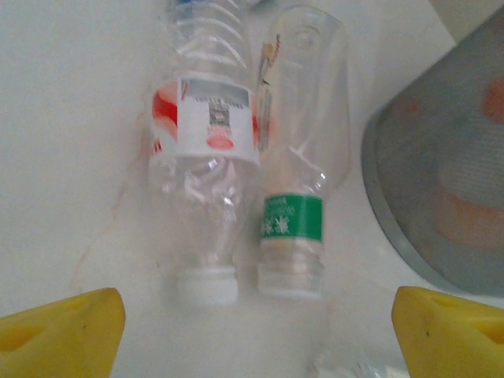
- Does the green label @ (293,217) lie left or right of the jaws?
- Right
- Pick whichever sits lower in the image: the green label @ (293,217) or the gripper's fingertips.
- The gripper's fingertips
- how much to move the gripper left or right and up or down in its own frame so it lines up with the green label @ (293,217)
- Right: 2.2 cm / down: 2.3 cm
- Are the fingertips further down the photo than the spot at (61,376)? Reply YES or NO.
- NO
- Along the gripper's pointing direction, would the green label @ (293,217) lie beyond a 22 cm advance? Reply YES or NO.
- NO
